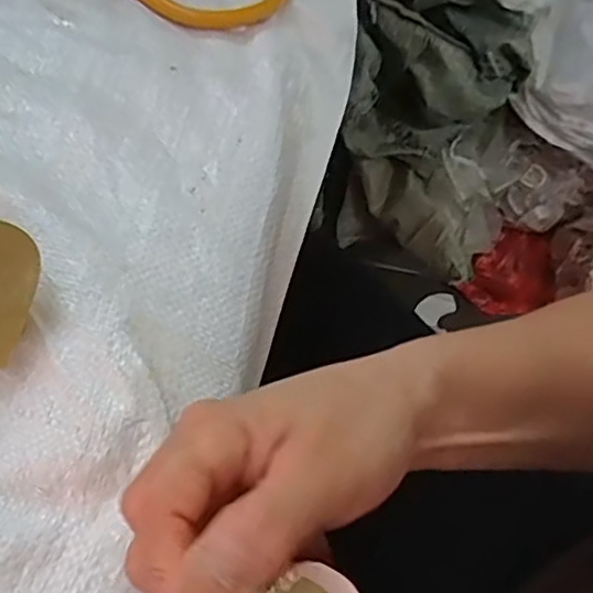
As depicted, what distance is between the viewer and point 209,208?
33.9 cm

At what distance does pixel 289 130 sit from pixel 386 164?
59.9 cm

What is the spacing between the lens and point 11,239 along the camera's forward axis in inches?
10.44

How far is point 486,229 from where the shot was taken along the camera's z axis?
1.06 meters

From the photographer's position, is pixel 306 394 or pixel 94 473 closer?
pixel 306 394

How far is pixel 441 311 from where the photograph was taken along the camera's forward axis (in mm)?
1178

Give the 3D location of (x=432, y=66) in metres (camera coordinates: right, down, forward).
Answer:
(0.158, -0.272, 0.836)

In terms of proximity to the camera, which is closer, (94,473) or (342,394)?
(342,394)

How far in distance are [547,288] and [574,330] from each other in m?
0.95

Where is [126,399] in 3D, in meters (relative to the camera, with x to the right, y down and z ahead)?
(-0.070, 0.042, 0.269)

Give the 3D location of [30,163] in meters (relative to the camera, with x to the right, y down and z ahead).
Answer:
(-0.135, -0.067, 0.328)

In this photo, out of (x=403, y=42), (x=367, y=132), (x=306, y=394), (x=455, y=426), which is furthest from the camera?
(x=367, y=132)

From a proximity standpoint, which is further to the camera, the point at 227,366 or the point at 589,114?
the point at 589,114

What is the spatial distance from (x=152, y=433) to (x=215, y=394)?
0.04 metres

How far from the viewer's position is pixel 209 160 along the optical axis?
35.3cm

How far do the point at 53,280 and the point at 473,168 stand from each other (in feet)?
2.71

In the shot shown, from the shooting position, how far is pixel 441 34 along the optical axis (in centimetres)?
83.4

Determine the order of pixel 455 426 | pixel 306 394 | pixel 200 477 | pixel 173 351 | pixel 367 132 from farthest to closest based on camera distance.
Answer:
1. pixel 367 132
2. pixel 173 351
3. pixel 455 426
4. pixel 306 394
5. pixel 200 477

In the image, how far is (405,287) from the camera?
1.19m

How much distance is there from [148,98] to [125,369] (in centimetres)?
16.6

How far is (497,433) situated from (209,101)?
0.23m

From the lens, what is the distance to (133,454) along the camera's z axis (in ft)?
0.87

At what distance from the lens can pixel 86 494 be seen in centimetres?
25.8
